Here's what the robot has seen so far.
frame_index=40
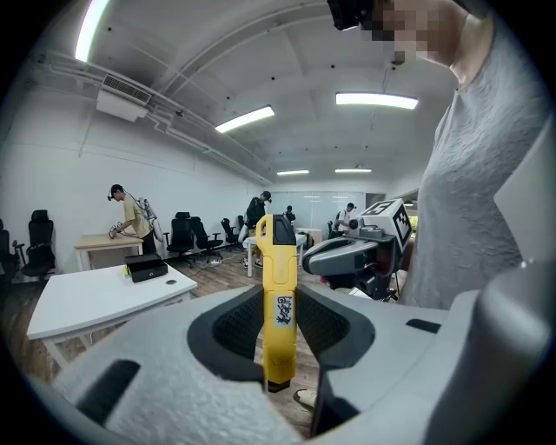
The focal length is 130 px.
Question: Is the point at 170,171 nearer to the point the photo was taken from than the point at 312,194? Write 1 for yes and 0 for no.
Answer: 1

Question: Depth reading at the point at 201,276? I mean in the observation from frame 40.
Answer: 2.10 meters

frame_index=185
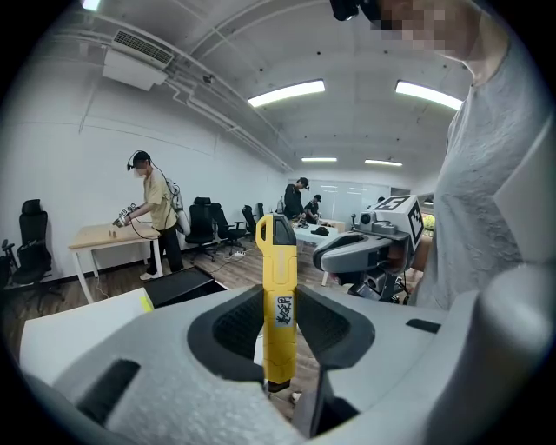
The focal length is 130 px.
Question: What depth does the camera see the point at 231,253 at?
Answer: 2.67 meters

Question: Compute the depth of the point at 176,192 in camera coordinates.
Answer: 1.32 meters

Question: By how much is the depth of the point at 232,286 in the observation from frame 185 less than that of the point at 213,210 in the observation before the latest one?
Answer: 2.06 meters

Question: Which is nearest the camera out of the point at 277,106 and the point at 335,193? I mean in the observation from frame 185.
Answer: the point at 277,106

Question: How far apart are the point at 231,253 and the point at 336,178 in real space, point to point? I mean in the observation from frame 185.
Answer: 4.84 meters

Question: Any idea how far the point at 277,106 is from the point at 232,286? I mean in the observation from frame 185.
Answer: 4.05 meters

